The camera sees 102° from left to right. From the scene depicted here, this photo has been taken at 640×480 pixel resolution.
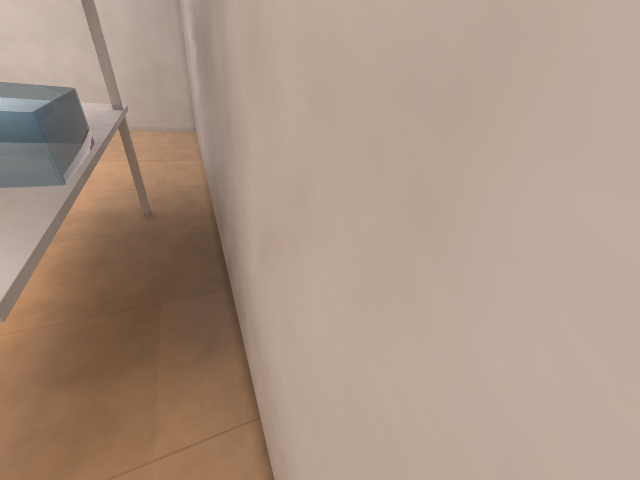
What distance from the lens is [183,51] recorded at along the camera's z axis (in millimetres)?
2805

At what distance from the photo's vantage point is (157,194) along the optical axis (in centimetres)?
192.2

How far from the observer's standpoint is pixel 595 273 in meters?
0.066

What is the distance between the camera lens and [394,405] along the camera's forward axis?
0.153 meters

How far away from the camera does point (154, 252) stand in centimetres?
141.9

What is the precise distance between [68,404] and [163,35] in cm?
330.9

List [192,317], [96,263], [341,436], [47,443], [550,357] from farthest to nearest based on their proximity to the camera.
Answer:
[96,263], [192,317], [47,443], [341,436], [550,357]

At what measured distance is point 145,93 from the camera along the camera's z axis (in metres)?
2.877

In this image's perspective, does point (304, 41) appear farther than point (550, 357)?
Yes

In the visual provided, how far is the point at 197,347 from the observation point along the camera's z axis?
40.08 inches

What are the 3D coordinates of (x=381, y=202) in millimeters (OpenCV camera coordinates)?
(33, -20, 139)

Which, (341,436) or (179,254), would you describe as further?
(179,254)

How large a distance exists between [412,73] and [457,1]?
0.082ft

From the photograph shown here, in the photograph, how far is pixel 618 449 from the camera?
6.6cm

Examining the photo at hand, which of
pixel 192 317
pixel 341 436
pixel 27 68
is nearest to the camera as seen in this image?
pixel 341 436

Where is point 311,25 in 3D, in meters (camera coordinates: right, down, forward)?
(-0.006, -0.150, 0.183)

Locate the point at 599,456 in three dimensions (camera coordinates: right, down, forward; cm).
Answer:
(7.5, 5.8, 7.0)

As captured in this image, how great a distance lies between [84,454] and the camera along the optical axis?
0.726 meters

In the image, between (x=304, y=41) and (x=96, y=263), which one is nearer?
(x=304, y=41)

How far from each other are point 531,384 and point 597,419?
0.015m

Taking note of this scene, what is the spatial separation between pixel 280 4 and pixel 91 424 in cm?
114.2

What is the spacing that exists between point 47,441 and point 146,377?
0.837 ft

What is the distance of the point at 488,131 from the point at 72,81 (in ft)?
12.748
